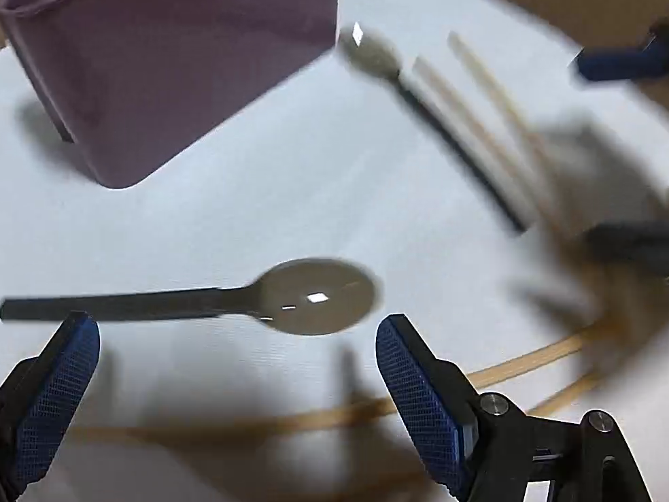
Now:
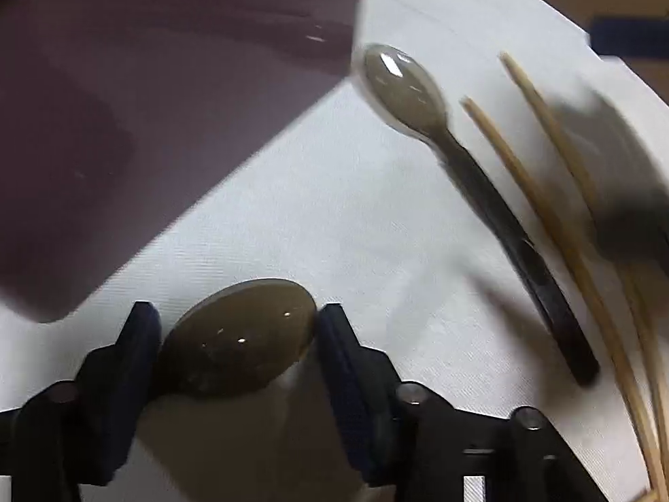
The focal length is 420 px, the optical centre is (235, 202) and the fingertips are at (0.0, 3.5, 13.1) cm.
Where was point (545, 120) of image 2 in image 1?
[481, 73]
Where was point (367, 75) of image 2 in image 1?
[345, 45]
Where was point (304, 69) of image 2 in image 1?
[296, 44]
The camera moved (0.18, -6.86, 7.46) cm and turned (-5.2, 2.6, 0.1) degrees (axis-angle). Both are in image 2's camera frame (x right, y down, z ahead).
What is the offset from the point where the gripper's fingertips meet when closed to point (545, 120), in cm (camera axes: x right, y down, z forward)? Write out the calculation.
In image 1: (481, 73)
Lens distortion: too large to triangulate
Estimated depth ≈ 16.4 cm
Right of the camera ≈ 15.4 cm
Down from the camera ≈ -4.1 cm
Offset = (right, down, depth) - fingertips = (15.4, -4.1, 16.4) - (0.0, 3.5, 13.1) = (15.4, -7.6, 3.3) cm
Between the fingers? no
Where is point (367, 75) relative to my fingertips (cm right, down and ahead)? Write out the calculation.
In image 1: (345, 45)
Lens distortion: too large to triangulate
Estimated depth ≈ 17.4 cm
Right of the camera ≈ 5.9 cm
Down from the camera ≈ -5.6 cm
Offset = (right, down, depth) - fingertips = (5.9, -5.6, 17.4) - (0.0, 3.5, 13.1) = (5.9, -9.1, 4.3) cm
Between the fingers? no
